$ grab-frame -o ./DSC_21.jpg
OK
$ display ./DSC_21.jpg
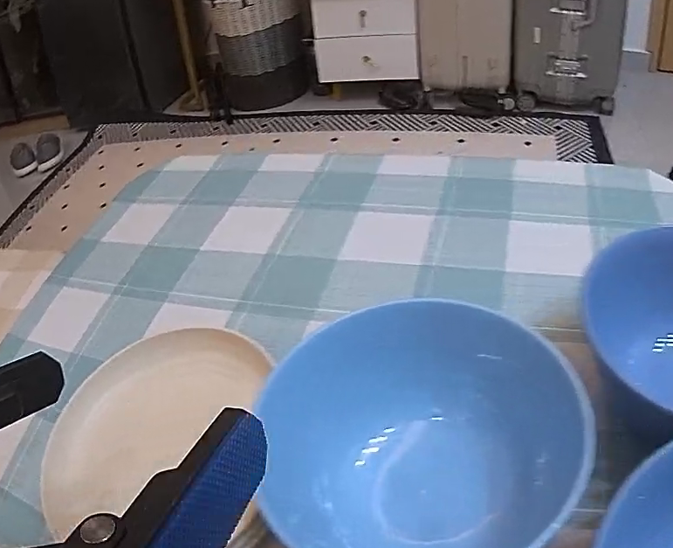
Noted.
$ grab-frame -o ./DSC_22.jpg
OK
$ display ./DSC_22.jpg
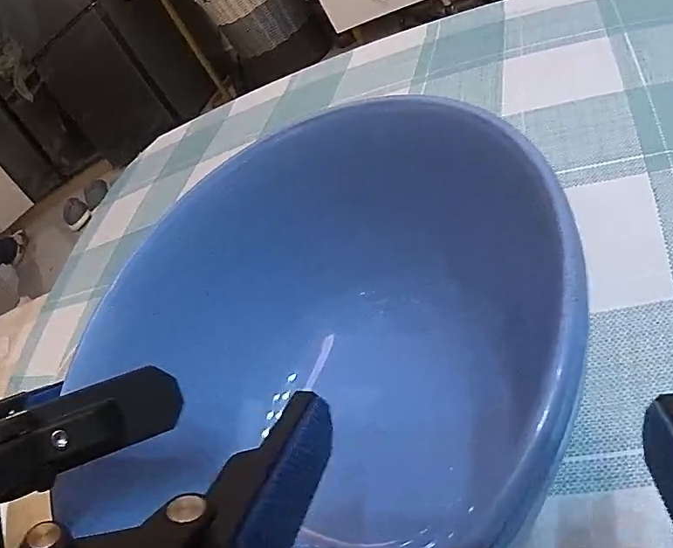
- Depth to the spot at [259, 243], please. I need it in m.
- 0.23 m from the camera.
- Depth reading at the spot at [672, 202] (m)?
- It's 0.23 m away.
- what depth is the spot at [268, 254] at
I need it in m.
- I'd estimate 0.23 m.
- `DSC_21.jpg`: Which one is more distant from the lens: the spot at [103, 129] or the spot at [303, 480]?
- The farther one is the spot at [103, 129].
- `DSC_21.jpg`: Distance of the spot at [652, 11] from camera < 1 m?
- No.
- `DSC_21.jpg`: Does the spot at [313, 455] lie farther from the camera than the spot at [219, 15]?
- No.
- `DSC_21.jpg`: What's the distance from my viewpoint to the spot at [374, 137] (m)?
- About 1.80 m.
